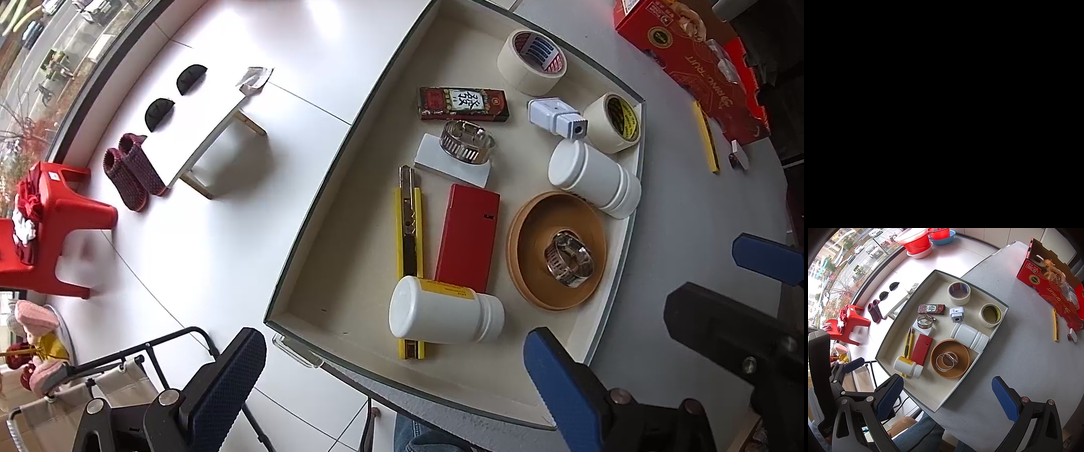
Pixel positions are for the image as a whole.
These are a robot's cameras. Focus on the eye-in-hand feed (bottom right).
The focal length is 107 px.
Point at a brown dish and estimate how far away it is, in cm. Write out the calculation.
Position in the image: (964, 354)
Endpoints: (932, 349), (967, 369)
Span in pixels = sqrt((967 - 932)**2 + (369 - 349)**2) = 40 px
True span ~ 8.5 cm
Depth = focal length * true span / span in pixels = 107 * 8.5 / 40 = 22.7 cm
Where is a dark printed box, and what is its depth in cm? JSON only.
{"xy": [932, 309], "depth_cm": 23.6}
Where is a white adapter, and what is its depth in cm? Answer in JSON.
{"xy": [957, 314], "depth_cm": 19.3}
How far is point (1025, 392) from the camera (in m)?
0.197
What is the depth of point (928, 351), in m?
0.241
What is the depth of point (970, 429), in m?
0.216
